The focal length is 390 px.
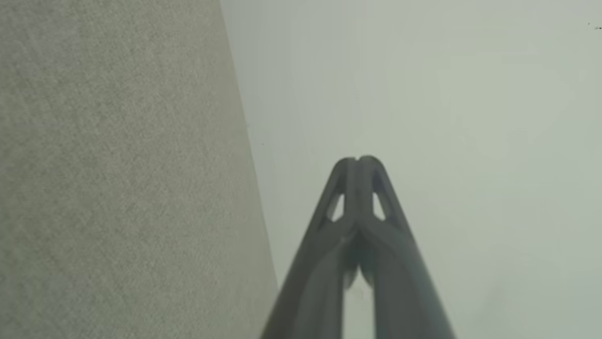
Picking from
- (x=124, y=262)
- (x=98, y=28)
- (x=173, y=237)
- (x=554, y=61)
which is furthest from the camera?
(x=554, y=61)

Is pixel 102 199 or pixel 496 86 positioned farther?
pixel 496 86

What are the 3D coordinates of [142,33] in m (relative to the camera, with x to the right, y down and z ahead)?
(-0.090, -0.079, 0.238)

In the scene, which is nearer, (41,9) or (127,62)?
(41,9)

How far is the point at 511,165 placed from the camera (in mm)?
558

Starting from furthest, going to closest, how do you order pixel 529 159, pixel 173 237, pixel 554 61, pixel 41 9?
1. pixel 529 159
2. pixel 554 61
3. pixel 173 237
4. pixel 41 9

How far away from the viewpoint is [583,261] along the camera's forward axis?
62.0cm

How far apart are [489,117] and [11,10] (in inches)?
20.90

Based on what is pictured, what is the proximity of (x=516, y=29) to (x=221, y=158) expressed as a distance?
408 millimetres

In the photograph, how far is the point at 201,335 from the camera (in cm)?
32.4

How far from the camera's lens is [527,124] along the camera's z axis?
1.706 ft

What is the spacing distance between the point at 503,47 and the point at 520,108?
0.094m

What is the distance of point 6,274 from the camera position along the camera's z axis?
168 millimetres

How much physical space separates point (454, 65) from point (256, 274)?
369 millimetres

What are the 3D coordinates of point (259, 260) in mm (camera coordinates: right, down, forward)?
(-44, 101, 459)

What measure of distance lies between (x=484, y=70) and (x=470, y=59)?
2.6 centimetres

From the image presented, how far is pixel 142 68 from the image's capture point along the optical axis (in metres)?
0.239

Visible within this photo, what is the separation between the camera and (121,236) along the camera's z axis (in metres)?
0.229

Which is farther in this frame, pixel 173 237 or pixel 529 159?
pixel 529 159

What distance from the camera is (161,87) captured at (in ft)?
0.848

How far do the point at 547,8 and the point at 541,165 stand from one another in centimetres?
23.2

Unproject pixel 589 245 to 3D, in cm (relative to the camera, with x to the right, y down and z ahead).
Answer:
(49.1, 13.5, 60.2)

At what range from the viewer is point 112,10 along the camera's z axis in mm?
212
